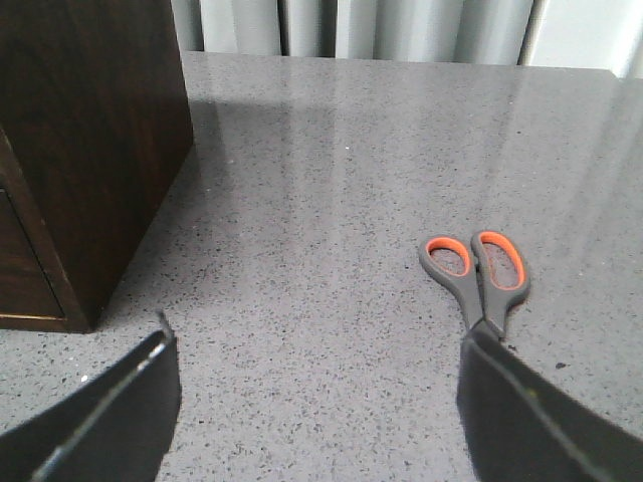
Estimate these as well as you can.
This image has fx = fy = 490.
Prompt: Check the distance from my fingertips to the scissors. [inches]
Response: 9.6

Prompt: whats the distance gripper tips -> the drawer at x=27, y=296
[inches]
Response: 10.2

